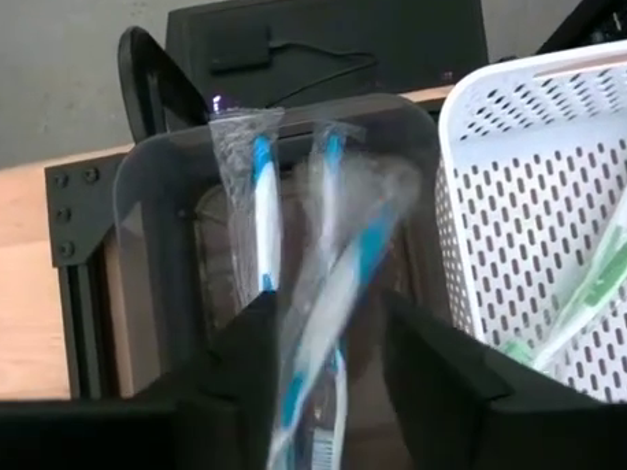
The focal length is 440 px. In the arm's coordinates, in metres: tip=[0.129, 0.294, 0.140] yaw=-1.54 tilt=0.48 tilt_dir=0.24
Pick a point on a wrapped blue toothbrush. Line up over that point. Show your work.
Wrapped blue toothbrush: at (348, 273)
Going straight down, the gripper lands at: (329, 293)
Error right in the image ≈ 0.009 m
Error up in the image ≈ 0.009 m
Image right, in the arm's axes = (cos(yaw), sin(yaw)) = (cos(-1.54), sin(-1.54)) = (0.031, -1.000)
Image up, in the arm's axes = (-sin(yaw), cos(yaw)) = (1.000, 0.031)
Move = error right × image right + error up × image up = 0.009 × (0.031, -1.000) + 0.009 × (1.000, 0.031) = (0.009, -0.009) m
New position = tip + move = (0.129, 0.294) + (0.009, -0.009) = (0.138, 0.285) m
Distance to move = √(0.009² + (-0.009)²) = 0.013 m
Lined up before the move (within 0.02 m)? 0.013 < 0.02, so yes
